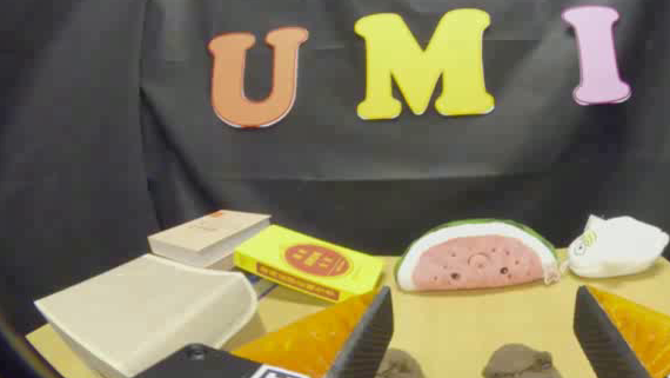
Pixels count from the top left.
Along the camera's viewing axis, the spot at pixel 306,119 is 1.025 m out.
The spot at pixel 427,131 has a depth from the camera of 0.924 m.
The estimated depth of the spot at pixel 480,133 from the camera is 0.880 m.
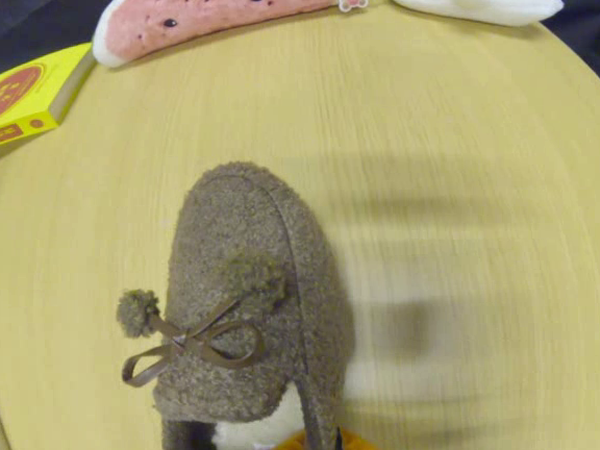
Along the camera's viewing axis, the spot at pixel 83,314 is 0.211 m out.
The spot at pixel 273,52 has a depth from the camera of 0.286 m.
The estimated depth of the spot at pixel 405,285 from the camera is 0.184 m.
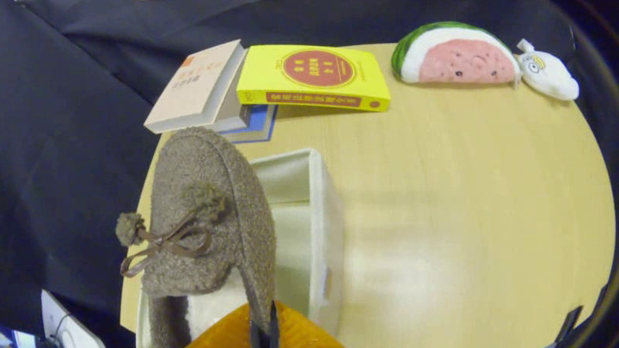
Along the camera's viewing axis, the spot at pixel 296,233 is 0.353 m out.
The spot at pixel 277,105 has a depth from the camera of 0.506 m.
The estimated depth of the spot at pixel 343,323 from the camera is 0.267 m.
